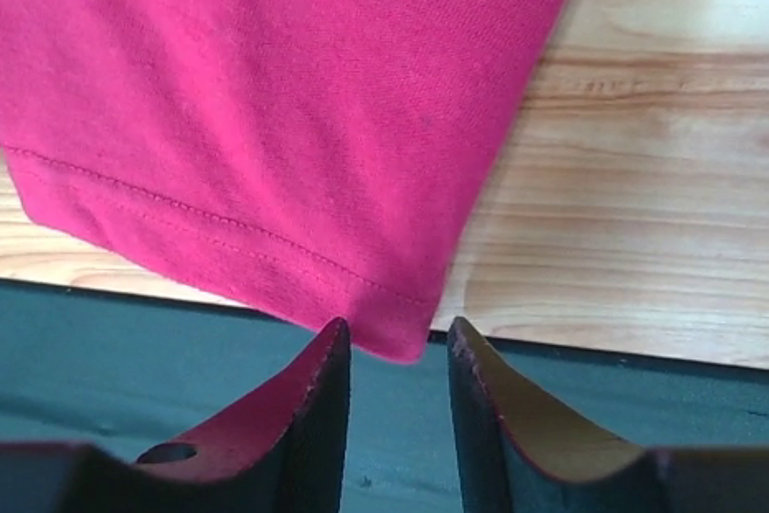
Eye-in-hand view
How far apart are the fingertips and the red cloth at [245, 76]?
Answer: I estimate 68 millimeters.
